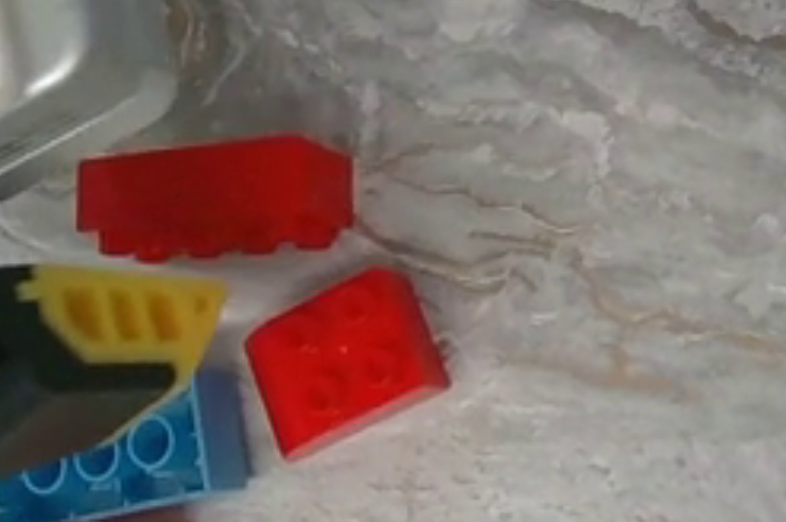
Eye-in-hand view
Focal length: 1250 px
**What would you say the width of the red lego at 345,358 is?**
4.5 cm

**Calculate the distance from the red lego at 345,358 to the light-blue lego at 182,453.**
4.9 cm

